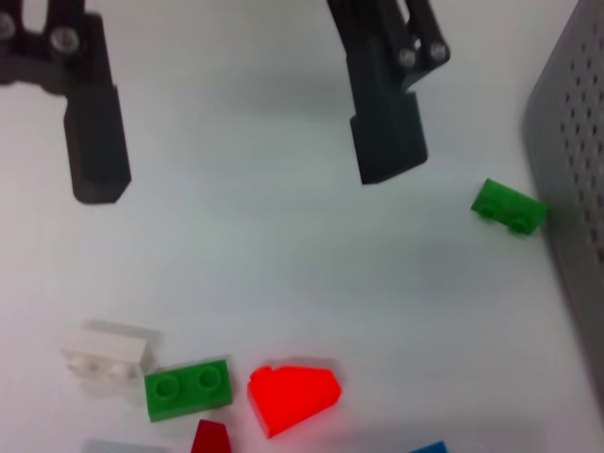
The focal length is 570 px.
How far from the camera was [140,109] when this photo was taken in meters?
0.301

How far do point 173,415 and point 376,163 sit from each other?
12.5 cm

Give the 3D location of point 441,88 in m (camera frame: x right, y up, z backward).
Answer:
(0.078, 0.083, -0.334)

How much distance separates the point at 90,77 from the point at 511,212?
0.206 m

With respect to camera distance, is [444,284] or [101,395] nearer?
[101,395]

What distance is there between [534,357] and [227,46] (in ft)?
0.765

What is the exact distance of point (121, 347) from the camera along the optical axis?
21.6 cm

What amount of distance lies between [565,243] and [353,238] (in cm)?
9.4

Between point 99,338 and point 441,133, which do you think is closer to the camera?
point 99,338

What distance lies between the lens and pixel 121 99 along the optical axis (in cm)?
30.3

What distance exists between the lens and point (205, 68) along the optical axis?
0.323m

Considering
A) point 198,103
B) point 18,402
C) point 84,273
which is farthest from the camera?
point 198,103

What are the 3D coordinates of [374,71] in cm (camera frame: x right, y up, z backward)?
(1.7, 4.2, -15.0)

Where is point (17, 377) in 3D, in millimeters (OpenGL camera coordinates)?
(-110, -56, -219)

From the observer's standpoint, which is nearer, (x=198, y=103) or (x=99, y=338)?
(x=99, y=338)

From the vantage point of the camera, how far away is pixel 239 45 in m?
0.336

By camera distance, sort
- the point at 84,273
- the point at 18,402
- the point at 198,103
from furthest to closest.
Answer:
the point at 198,103 > the point at 84,273 > the point at 18,402

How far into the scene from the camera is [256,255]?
0.850 ft

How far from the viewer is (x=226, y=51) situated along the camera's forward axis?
1.091 feet

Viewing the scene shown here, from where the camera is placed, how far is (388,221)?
0.277 m

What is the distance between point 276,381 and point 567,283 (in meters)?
0.136

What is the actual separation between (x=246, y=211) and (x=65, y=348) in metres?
0.099

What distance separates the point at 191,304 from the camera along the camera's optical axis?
0.243m
